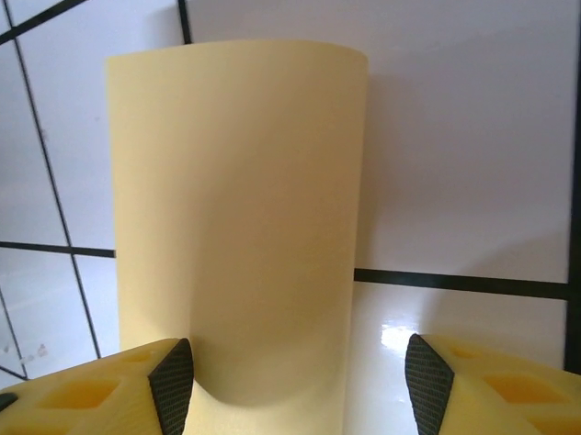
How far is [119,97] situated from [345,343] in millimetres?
96

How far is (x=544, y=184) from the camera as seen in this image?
0.077 metres

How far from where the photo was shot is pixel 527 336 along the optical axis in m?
0.086

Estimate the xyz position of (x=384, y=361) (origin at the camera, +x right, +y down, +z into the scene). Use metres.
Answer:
(0.028, 0.042, 0.106)

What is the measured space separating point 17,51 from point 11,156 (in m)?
0.054

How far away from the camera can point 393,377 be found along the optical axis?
10.6cm

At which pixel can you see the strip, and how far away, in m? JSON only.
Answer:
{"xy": [236, 208], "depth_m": 0.086}

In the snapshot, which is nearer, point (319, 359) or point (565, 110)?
point (565, 110)

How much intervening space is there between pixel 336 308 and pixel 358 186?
0.110ft

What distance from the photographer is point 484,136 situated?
0.263ft

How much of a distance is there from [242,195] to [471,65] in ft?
0.190

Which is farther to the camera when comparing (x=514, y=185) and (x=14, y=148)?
(x=14, y=148)

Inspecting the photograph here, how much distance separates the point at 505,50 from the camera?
75 mm

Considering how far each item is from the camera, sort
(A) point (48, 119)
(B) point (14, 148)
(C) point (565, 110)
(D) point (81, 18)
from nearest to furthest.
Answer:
1. (C) point (565, 110)
2. (D) point (81, 18)
3. (A) point (48, 119)
4. (B) point (14, 148)

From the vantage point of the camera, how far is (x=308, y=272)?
0.090 meters

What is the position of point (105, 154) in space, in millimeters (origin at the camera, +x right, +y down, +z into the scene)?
(-75, -26, 147)

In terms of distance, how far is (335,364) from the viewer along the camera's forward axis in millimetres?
104

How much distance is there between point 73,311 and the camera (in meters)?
0.193
